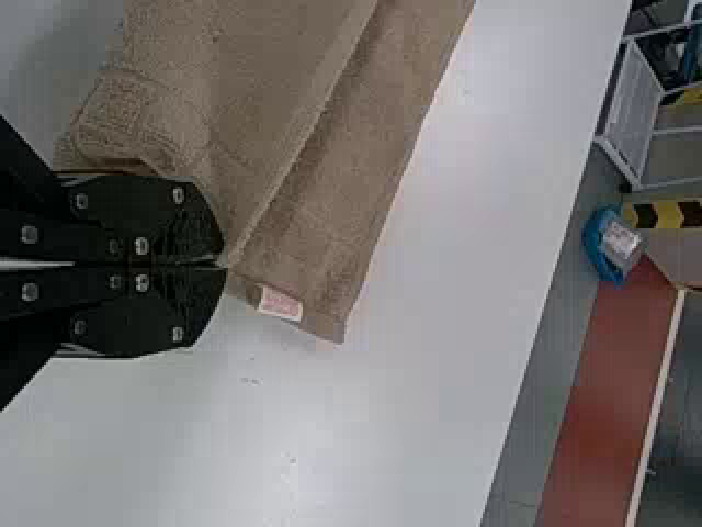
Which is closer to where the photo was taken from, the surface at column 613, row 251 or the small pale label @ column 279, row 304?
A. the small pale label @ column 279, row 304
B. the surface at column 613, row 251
A.
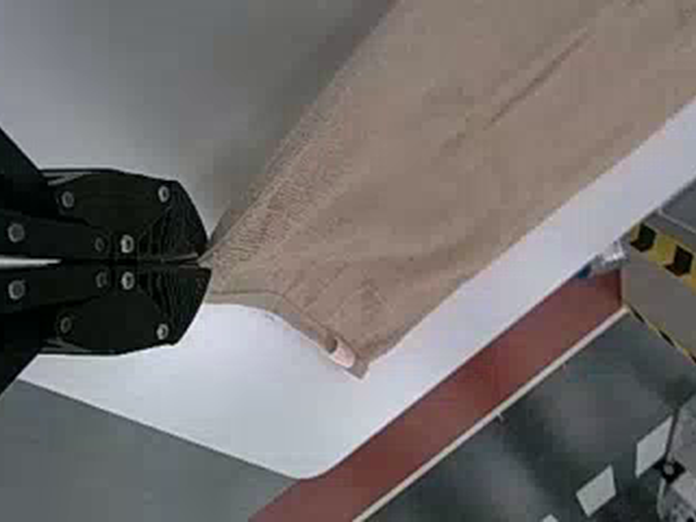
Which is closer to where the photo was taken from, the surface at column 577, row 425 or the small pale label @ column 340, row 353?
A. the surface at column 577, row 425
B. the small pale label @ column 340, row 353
B.
